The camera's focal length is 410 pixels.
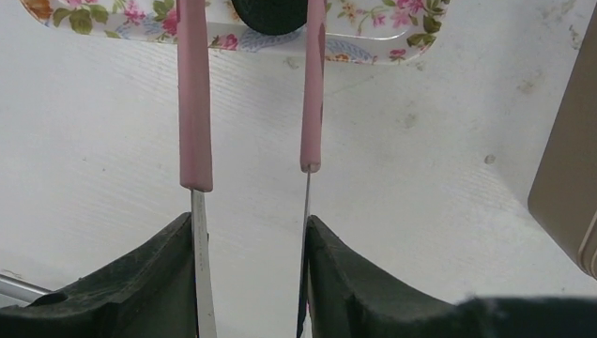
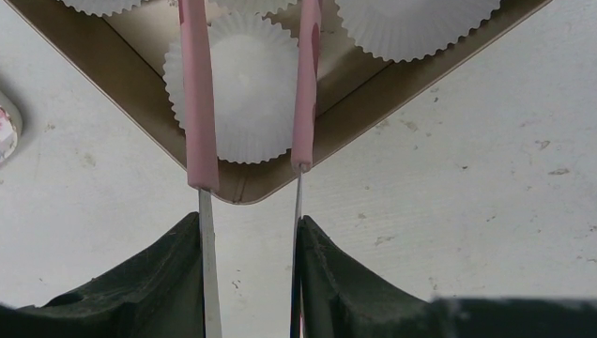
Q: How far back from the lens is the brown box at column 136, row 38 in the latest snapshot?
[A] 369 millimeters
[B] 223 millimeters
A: [B]
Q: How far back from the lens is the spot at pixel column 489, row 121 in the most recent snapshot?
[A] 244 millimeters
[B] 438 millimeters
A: [A]
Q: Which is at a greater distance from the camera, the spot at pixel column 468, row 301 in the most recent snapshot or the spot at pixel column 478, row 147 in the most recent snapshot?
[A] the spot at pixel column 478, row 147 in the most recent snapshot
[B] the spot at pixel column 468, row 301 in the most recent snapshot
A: [A]
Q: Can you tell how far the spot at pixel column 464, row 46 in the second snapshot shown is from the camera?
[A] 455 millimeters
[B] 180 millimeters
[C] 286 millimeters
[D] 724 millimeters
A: [B]
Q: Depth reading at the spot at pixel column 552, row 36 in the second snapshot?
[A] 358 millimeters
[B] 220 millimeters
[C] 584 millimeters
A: [B]
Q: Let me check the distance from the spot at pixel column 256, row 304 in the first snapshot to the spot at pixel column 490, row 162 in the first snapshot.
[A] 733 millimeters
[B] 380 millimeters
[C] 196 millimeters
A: [C]
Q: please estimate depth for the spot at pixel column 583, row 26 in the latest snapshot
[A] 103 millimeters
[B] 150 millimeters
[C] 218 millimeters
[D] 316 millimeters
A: [C]
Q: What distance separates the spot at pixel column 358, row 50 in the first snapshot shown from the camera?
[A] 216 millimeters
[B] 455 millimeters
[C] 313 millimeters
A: [A]
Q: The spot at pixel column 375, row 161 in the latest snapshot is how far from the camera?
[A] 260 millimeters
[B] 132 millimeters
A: [A]
